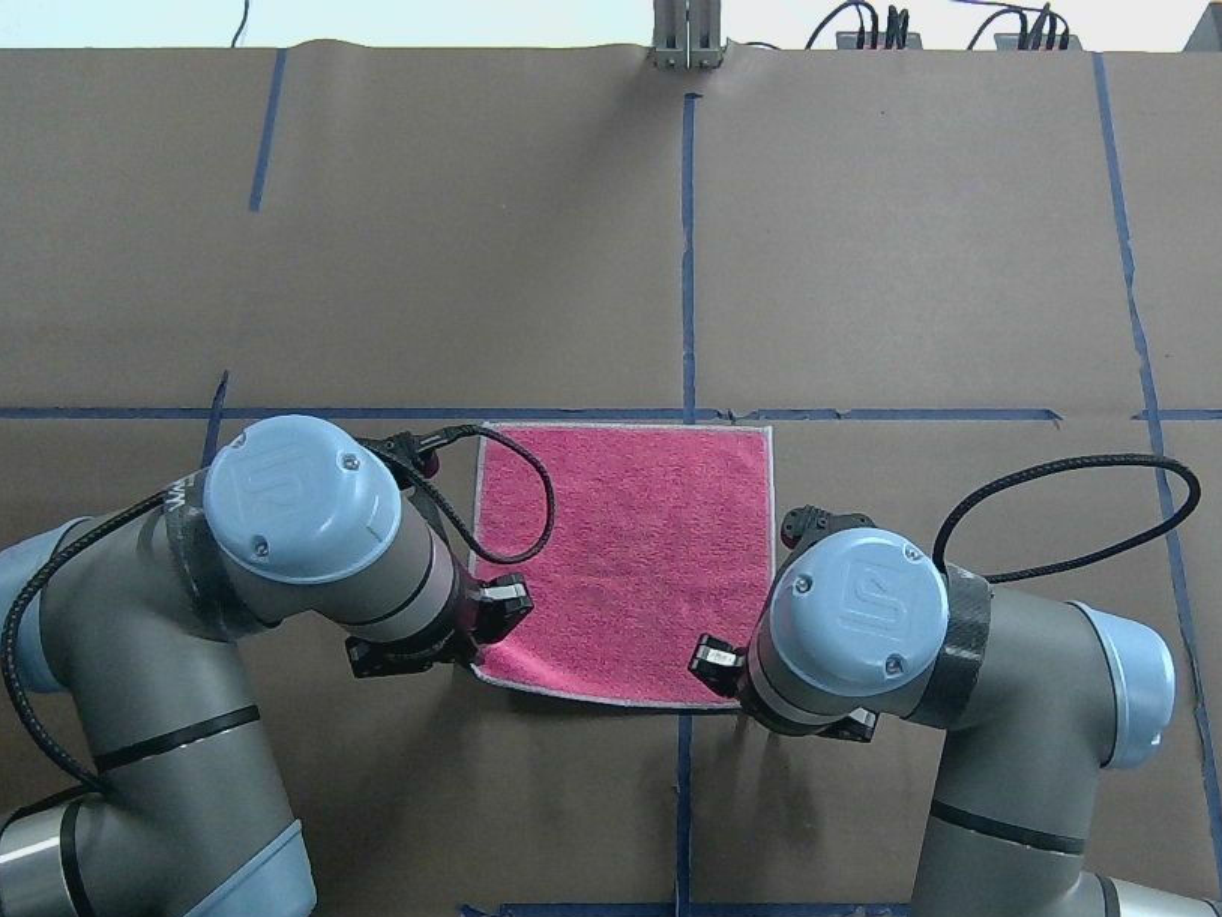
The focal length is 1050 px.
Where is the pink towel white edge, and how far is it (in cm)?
(664, 538), 85.3 cm
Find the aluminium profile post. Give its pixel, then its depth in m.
(685, 35), 0.992 m
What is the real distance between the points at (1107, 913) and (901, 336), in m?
0.56
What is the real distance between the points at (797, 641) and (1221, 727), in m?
0.48
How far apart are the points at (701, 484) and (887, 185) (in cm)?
35.3
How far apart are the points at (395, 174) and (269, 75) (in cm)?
17.8
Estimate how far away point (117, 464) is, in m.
0.88
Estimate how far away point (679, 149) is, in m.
0.99
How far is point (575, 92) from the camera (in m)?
1.02
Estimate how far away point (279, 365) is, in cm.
90.5
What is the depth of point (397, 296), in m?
0.94
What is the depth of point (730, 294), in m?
0.94
